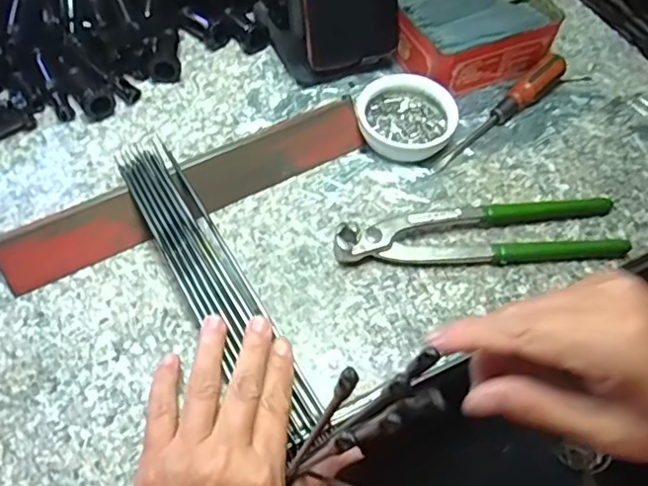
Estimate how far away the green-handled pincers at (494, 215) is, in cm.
41.4
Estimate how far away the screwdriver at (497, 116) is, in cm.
46.9
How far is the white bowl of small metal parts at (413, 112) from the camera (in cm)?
45.7
